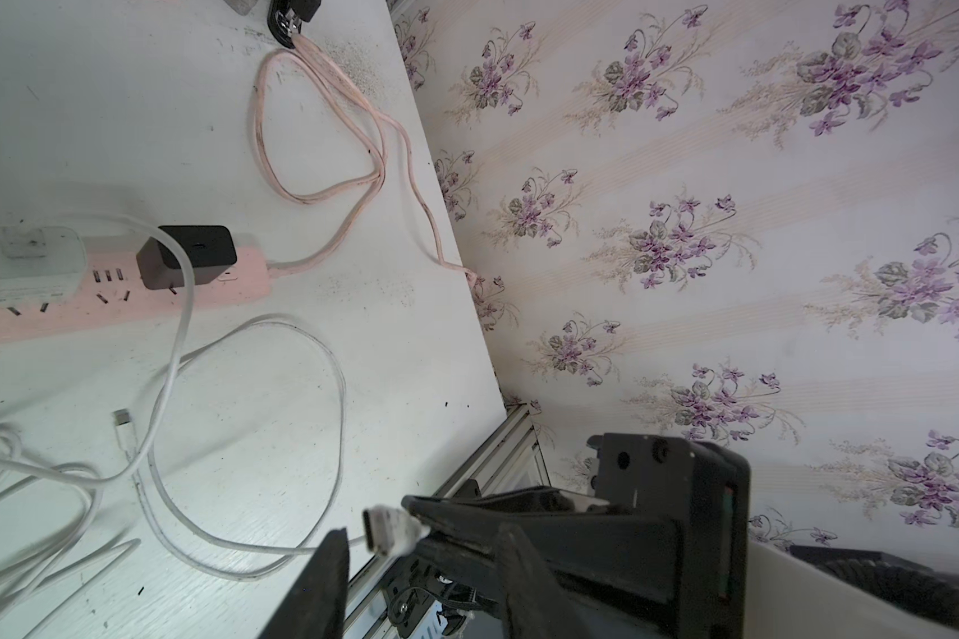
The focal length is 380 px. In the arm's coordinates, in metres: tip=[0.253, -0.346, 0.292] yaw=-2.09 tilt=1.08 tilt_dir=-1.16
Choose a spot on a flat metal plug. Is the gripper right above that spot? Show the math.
Flat metal plug: pixel (380, 529)
Going straight down, the gripper lands at: (386, 538)
Error right in the image ~ -0.001 m
Error up in the image ~ 0.003 m
Image right, in the arm's axes = (cos(yaw), sin(yaw)) = (cos(-2.09), sin(-2.09)) = (-0.496, -0.868)
Image up, in the arm's axes = (-sin(yaw), cos(yaw)) = (0.868, -0.496)
Move = error right * image right + error up * image up = -0.001 * (-0.496, -0.868) + 0.003 * (0.868, -0.496) = (0.003, -0.001) m
Goal = tip + move = (0.253, -0.346) + (0.003, -0.001) = (0.256, -0.347) m
Length of the move = sqrt(0.003**2 + (-0.001)**2) = 0.003 m
Lined up (within 0.02 m)? 0.003 < 0.02, so yes
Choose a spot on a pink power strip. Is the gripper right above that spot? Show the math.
Pink power strip: pixel (86, 303)
Going straight down, the gripper lands at: (386, 538)
Error right in the image ~ -0.057 m
Error up in the image ~ 0.114 m
Image right, in the arm's axes = (cos(yaw), sin(yaw)) = (cos(-2.09), sin(-2.09)) = (-0.496, -0.868)
Image up, in the arm's axes = (-sin(yaw), cos(yaw)) = (0.868, -0.496)
Move = error right * image right + error up * image up = -0.057 * (-0.496, -0.868) + 0.114 * (0.868, -0.496) = (0.127, -0.007) m
Goal = tip + move = (0.253, -0.346) + (0.127, -0.007) = (0.380, -0.353) m
Length of the move = sqrt(0.127**2 + (-0.007)**2) = 0.127 m
Lined up (within 0.02 m)? 0.127 >= 0.02, so no
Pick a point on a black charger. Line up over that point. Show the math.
Black charger: pixel (213, 249)
Going straight down, the gripper lands at: (386, 538)
Error right in the image ~ -0.004 m
Error up in the image ~ 0.153 m
Image right, in the arm's axes = (cos(yaw), sin(yaw)) = (cos(-2.09), sin(-2.09)) = (-0.496, -0.868)
Image up, in the arm's axes = (-sin(yaw), cos(yaw)) = (0.868, -0.496)
Move = error right * image right + error up * image up = -0.004 * (-0.496, -0.868) + 0.153 * (0.868, -0.496) = (0.135, -0.072) m
Goal = tip + move = (0.253, -0.346) + (0.135, -0.072) = (0.388, -0.418) m
Length of the move = sqrt(0.135**2 + (-0.072)**2) = 0.153 m
Already lined up (within 0.02 m)? 0.153 >= 0.02, so no
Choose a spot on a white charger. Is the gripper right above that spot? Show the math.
White charger: pixel (21, 266)
Going straight down, the gripper lands at: (386, 538)
Error right in the image ~ -0.089 m
Error up in the image ~ 0.107 m
Image right, in the arm's axes = (cos(yaw), sin(yaw)) = (cos(-2.09), sin(-2.09)) = (-0.496, -0.868)
Image up, in the arm's axes = (-sin(yaw), cos(yaw)) = (0.868, -0.496)
Move = error right * image right + error up * image up = -0.089 * (-0.496, -0.868) + 0.107 * (0.868, -0.496) = (0.137, 0.024) m
Goal = tip + move = (0.253, -0.346) + (0.137, 0.024) = (0.390, -0.322) m
Length of the move = sqrt(0.137**2 + 0.024**2) = 0.139 m
Lined up (within 0.02 m)? 0.139 >= 0.02, so no
